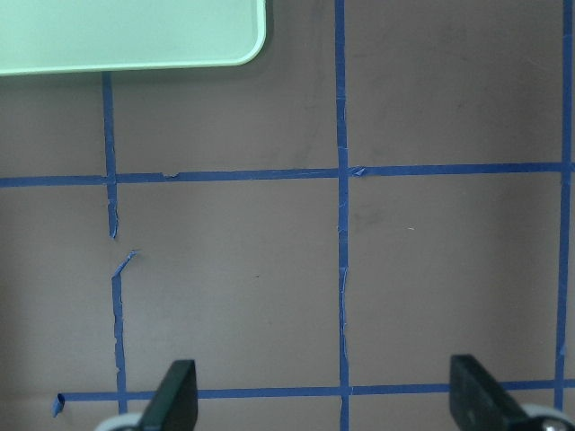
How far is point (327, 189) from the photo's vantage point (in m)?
0.445

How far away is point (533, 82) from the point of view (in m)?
0.437

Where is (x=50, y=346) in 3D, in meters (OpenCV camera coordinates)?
(-0.259, 0.141, 0.453)

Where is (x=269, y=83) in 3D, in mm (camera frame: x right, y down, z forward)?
(-19, -138, 434)

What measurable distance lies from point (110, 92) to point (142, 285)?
20.6cm

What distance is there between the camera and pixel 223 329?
455 millimetres

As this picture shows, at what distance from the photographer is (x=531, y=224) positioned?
0.451 m

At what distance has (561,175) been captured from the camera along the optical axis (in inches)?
17.57

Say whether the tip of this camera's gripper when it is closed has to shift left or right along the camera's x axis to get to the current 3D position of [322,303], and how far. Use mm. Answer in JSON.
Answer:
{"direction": "right", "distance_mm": 24}

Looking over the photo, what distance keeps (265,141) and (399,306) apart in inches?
9.08

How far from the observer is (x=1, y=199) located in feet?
1.438

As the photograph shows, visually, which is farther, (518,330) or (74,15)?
(518,330)

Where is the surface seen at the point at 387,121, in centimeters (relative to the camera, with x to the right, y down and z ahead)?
(10.4, -10.0, 43.9)

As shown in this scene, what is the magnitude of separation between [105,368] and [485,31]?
542 millimetres

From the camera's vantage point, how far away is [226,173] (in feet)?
1.448

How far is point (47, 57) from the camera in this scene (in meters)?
0.425

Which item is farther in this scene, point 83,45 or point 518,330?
point 518,330

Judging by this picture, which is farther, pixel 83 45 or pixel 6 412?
pixel 6 412

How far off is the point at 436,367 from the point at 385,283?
112 millimetres

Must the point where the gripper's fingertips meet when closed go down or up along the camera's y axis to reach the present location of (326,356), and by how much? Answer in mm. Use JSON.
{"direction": "down", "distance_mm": 96}

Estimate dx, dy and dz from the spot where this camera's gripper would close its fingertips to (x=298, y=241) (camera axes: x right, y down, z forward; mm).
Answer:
(-1, -32, 289)

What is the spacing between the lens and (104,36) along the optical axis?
1.391ft

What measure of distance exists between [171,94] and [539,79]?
15.19 inches

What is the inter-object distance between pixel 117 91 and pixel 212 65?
0.340 ft

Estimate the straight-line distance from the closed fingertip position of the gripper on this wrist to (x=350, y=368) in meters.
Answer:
0.327
